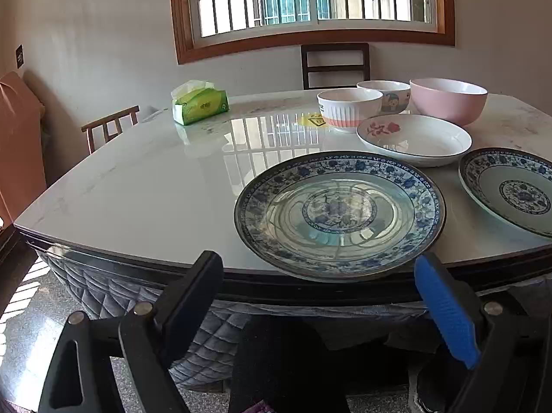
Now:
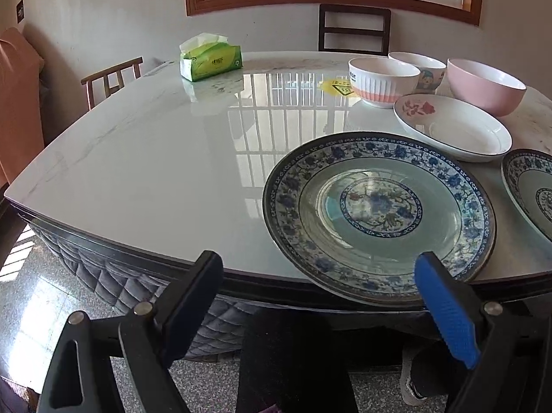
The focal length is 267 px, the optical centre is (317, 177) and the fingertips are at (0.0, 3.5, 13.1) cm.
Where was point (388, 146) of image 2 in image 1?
[349, 161]
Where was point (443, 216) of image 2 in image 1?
[397, 212]
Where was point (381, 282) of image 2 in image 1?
[330, 266]
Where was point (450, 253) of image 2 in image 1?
[401, 241]
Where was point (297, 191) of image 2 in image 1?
[266, 203]
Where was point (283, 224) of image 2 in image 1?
[253, 228]
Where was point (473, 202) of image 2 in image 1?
[426, 197]
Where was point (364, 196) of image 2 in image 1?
[324, 203]
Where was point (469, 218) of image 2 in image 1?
[421, 211]
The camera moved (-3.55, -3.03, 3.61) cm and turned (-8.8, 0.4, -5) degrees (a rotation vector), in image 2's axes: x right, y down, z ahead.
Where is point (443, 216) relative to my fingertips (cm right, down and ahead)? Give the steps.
In image 1: (397, 212)
Lens distortion: too large to triangulate
Estimated depth: about 20.2 cm
Right of the camera: about 10.5 cm
Down from the camera: about 3.2 cm
Offset = (right, down, depth) - fingertips = (10.5, 3.2, 20.2) - (0.0, 3.5, 13.1) = (10.5, -0.3, 7.1) cm
Between the fingers? no
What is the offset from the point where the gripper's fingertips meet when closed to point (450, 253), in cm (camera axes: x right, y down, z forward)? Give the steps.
In image 1: (401, 241)
Lens distortion: too large to triangulate
Estimated depth: about 17.2 cm
Right of the camera: about 9.7 cm
Down from the camera: about 5.6 cm
Offset = (right, down, depth) - fingertips = (9.7, 5.6, 17.2) - (0.0, 3.5, 13.1) = (9.7, 2.1, 4.1) cm
Between the fingers? no
